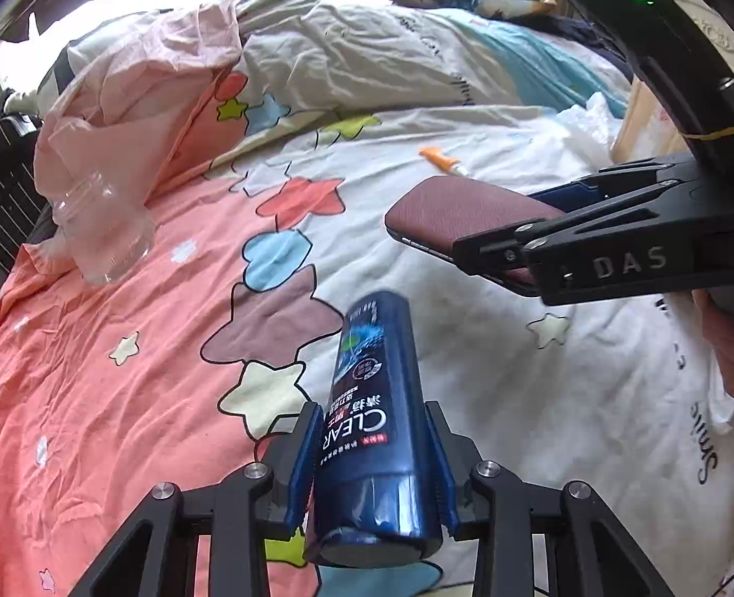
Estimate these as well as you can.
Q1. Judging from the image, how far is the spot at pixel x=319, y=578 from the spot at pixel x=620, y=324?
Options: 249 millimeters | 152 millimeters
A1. 249 millimeters

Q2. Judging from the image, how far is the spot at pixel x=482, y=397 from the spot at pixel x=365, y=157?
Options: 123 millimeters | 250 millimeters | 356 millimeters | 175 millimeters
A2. 250 millimeters

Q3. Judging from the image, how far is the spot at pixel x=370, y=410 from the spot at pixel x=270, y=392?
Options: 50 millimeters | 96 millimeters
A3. 96 millimeters

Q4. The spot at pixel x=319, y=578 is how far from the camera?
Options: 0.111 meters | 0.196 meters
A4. 0.111 meters

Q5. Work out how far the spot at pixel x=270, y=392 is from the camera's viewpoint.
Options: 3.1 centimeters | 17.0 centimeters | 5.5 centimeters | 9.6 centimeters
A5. 17.0 centimeters

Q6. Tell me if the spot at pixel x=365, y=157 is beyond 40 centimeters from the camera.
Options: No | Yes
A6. No

